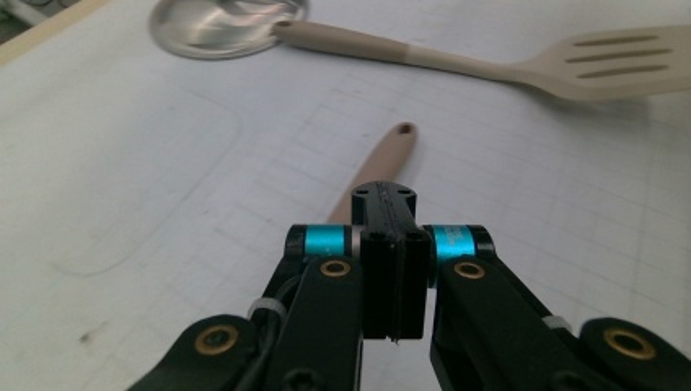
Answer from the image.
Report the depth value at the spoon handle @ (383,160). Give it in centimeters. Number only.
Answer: 22.1
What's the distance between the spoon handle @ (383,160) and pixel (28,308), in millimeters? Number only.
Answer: 210
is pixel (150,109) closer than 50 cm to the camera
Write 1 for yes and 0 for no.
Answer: 1
